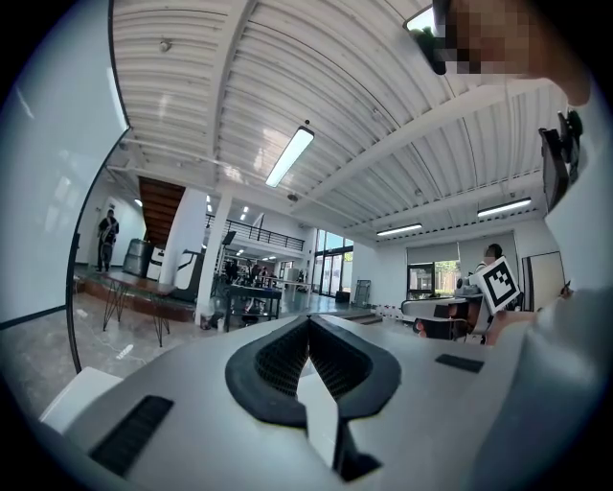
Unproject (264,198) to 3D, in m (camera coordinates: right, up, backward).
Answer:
(-1.004, 1.110, -3.244)

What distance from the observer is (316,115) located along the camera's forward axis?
1321mm

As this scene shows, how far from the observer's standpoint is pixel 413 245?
4.416 meters

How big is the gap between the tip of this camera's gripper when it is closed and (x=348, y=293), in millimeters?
5963

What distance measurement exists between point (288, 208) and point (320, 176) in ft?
4.574

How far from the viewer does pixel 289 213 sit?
11.717 ft

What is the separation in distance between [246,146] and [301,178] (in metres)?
1.089

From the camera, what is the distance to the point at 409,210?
2.913 metres

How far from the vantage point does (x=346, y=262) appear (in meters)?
5.516

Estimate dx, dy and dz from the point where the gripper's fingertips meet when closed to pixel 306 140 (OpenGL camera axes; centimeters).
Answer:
(-1.3, 120.0, -125.7)

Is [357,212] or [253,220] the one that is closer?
[357,212]

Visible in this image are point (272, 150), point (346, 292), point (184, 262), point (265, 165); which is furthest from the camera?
point (346, 292)

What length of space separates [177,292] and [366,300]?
581.9cm

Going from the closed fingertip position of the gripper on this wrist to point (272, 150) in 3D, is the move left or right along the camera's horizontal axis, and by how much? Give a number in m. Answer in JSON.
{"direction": "left", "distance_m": 0.532}

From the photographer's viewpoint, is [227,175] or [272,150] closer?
[272,150]

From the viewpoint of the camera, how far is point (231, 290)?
7.783 feet

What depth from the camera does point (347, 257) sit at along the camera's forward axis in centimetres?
551.4

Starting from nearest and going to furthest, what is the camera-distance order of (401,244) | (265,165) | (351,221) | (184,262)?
(265,165), (184,262), (351,221), (401,244)

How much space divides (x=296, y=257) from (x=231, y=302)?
11.922 ft

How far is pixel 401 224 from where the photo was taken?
12.495 ft

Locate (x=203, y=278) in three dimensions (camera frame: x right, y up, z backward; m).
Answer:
(-1.971, -0.620, -2.368)

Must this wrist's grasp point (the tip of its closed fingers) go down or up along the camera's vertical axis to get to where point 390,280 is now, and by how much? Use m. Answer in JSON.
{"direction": "down", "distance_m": 1.206}

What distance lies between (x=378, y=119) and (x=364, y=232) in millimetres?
3694

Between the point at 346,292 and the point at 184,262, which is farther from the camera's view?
the point at 346,292

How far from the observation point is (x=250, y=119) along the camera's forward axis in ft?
4.593

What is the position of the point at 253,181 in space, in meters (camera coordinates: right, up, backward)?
(-1.118, 1.332, -2.745)

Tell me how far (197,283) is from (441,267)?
682.7 centimetres
